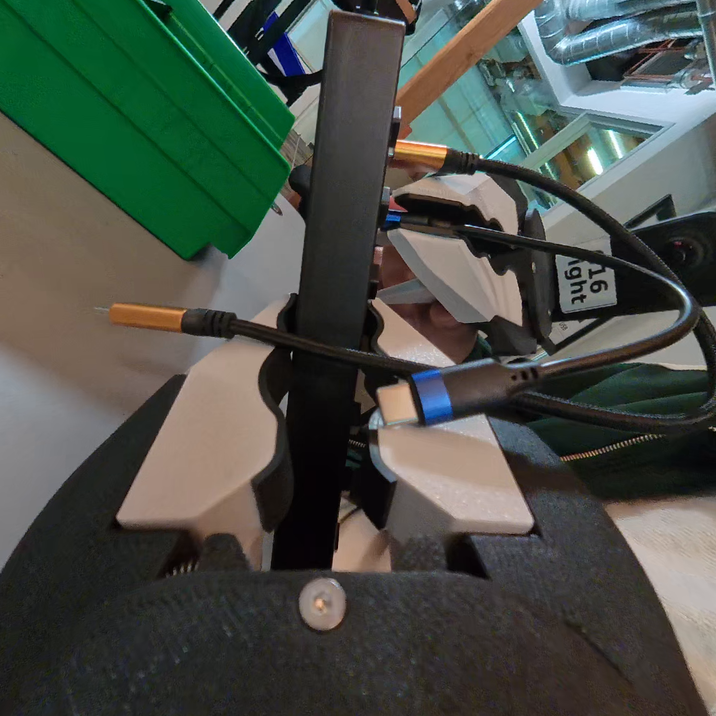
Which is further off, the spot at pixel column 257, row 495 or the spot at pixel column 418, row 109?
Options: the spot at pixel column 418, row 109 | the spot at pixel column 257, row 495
the spot at pixel column 418, row 109

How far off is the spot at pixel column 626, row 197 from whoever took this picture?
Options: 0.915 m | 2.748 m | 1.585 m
2.748 m

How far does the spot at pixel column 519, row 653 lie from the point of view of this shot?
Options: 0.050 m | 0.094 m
0.050 m

